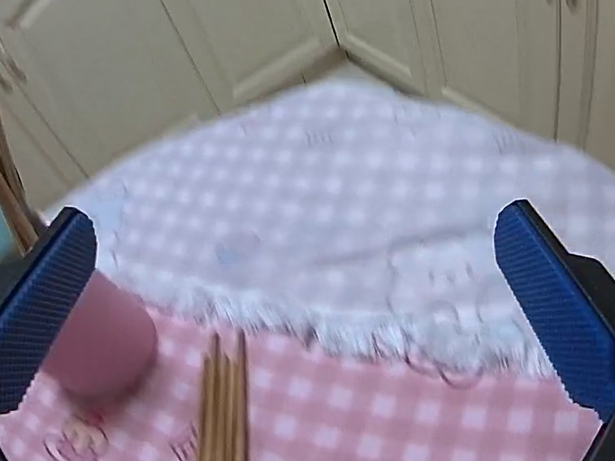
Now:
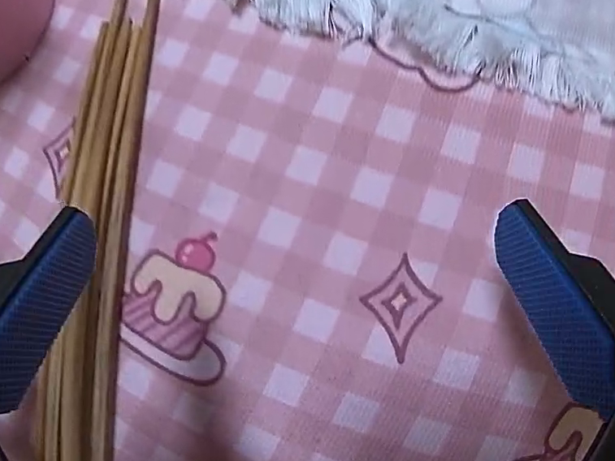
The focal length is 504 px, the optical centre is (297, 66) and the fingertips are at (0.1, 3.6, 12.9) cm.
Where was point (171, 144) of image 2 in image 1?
[272, 441]
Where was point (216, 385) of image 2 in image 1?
out of view
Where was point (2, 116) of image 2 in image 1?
[129, 421]
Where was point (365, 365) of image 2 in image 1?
out of view
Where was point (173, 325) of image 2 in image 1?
out of view
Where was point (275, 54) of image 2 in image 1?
[338, 375]
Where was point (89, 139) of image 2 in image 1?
[210, 440]
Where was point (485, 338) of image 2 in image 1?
out of view
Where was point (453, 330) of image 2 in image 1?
out of view
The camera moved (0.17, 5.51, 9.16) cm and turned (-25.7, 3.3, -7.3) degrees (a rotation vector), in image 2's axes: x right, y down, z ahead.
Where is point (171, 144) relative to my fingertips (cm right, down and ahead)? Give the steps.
Same point in image 1: (272, 441)
Lens distortion: too large to triangulate
Estimated depth ≈ 18.7 cm
Right of the camera ≈ -4.8 cm
Down from the camera ≈ 3.0 cm
Offset = (right, down, depth) − fingertips = (-4.8, 3.0, 18.7) − (0.1, 3.6, 12.9) = (-4.9, -0.6, 5.8) cm
Between the fingers? no
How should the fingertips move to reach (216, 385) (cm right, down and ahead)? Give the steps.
Same point in image 1: out of view, so can't triangulate
Estimated depth ≈ 14.1 cm
Right of the camera ≈ -2.7 cm
Down from the camera ≈ 10.6 cm
Offset = (right, down, depth) − fingertips = (-2.7, 10.6, 14.1) − (0.1, 3.6, 12.9) = (-2.8, 7.0, 1.2) cm
Between the fingers? no
